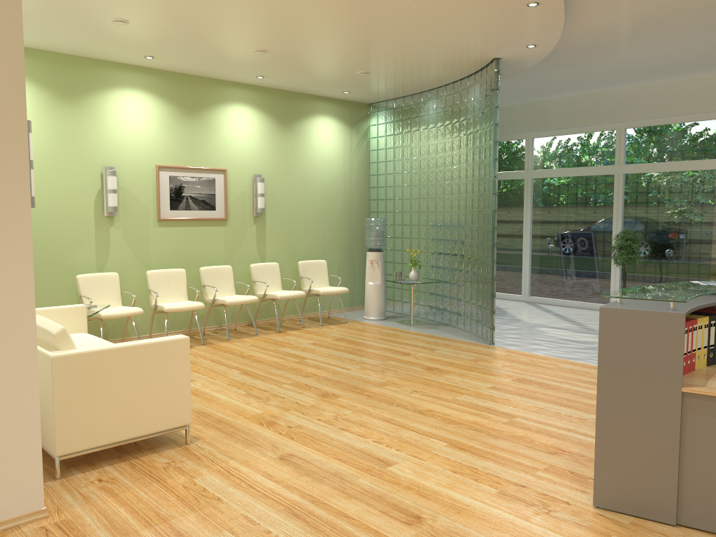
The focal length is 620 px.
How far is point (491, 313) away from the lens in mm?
7389

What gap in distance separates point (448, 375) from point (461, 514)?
2850 mm

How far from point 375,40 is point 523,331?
424cm

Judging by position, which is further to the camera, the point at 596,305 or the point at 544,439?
the point at 596,305

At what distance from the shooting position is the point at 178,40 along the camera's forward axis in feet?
21.0

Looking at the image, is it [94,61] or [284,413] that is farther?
[94,61]

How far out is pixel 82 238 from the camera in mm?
7181

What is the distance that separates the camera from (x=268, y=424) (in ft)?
15.1

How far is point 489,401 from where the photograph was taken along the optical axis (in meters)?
5.20

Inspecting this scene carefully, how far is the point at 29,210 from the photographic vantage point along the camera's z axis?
3.06 metres

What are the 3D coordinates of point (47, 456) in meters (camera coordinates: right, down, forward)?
(-2.00, 1.21, 3.99)

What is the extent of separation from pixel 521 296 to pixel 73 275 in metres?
7.47

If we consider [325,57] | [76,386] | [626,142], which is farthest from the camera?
[626,142]

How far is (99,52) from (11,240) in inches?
183

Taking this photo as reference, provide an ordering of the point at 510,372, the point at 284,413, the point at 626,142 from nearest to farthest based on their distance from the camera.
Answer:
the point at 284,413, the point at 510,372, the point at 626,142

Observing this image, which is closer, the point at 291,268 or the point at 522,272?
the point at 291,268

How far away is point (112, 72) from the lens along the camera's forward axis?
23.9 ft

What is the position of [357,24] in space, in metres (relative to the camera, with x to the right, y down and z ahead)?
(0.00, -2.31, 5.88)

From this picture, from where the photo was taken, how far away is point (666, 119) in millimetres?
9207

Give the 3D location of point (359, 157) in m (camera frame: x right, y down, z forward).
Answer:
(0.02, -1.79, 10.00)

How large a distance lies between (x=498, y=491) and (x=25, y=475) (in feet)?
8.22

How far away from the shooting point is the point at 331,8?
5.43 meters

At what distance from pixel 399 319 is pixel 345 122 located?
3211mm
